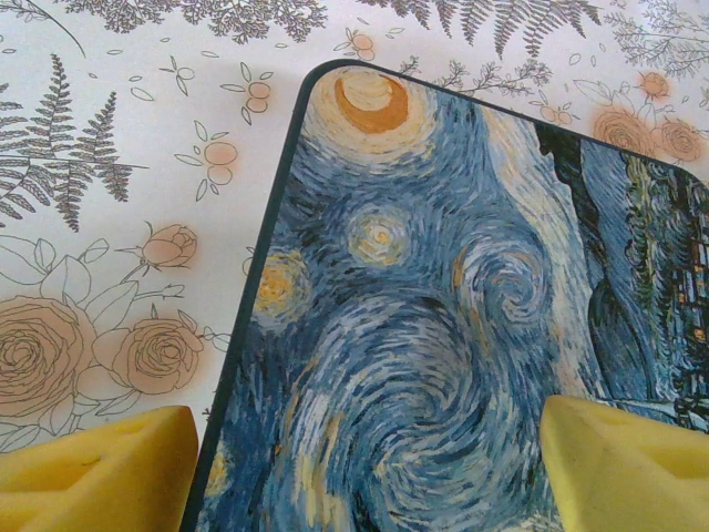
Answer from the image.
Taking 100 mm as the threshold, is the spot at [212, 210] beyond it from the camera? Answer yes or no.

yes

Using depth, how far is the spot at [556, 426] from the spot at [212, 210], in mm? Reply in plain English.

The actual distance between the spot at [556, 426] and the spot at [212, 210] is close to 139 mm.

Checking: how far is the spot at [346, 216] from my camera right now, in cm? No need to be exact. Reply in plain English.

The camera sees the spot at [346, 216] at a depth of 10 cm.

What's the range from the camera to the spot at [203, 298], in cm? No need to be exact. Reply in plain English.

From the lens, the spot at [203, 298] is about 16 cm away.

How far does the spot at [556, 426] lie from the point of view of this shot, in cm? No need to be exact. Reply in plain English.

The range from the camera to the spot at [556, 426] is 9 cm.

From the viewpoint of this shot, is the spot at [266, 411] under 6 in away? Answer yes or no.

yes

